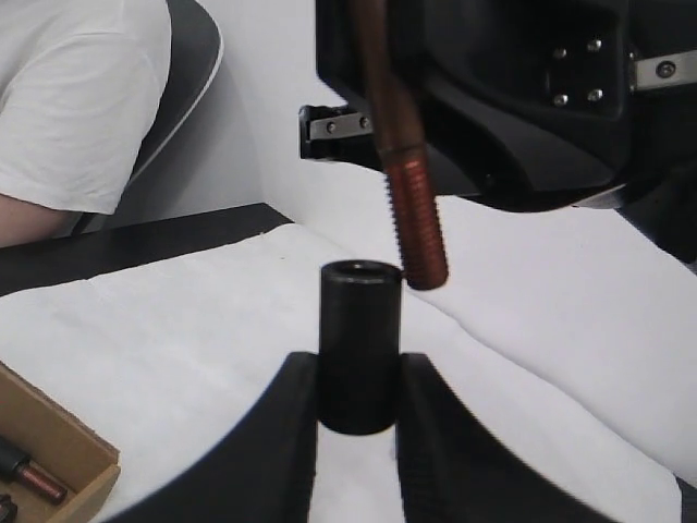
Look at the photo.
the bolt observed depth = 103 mm
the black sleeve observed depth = 106 mm
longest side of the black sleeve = 35 mm
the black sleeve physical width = 16 mm
